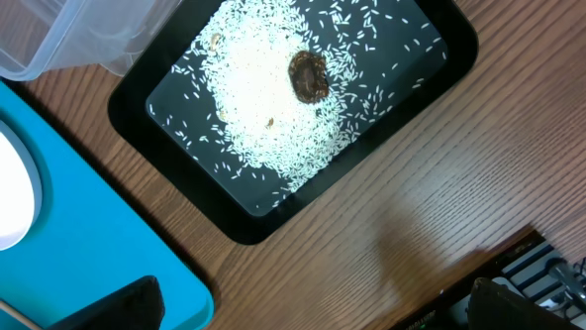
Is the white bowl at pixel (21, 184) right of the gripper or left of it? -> Left
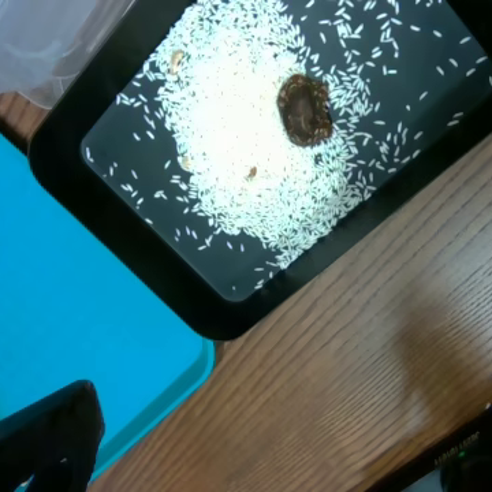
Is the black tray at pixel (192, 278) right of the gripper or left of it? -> Left
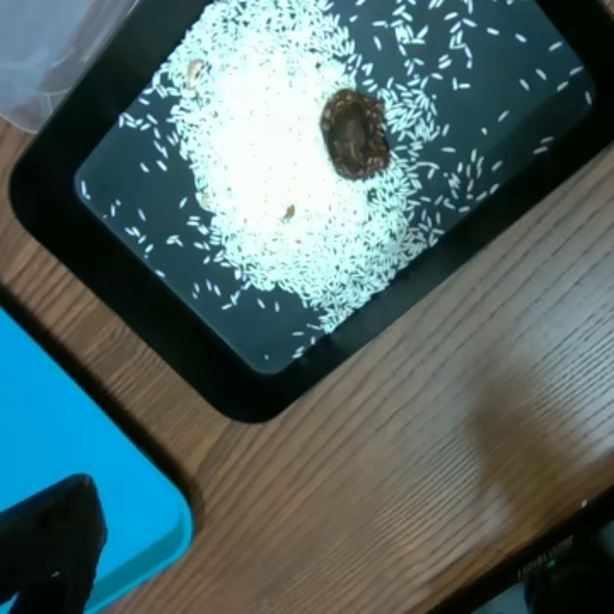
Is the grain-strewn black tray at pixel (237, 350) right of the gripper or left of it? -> Left
